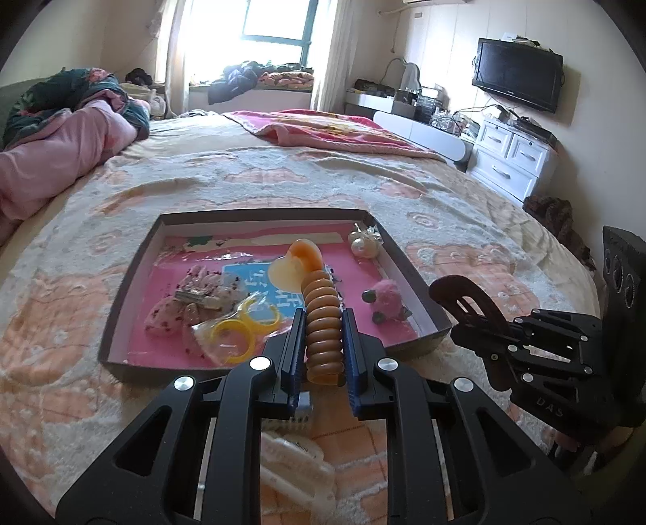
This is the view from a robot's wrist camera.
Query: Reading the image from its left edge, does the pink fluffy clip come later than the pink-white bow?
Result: Yes.
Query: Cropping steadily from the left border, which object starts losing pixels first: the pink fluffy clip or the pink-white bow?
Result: The pink-white bow.
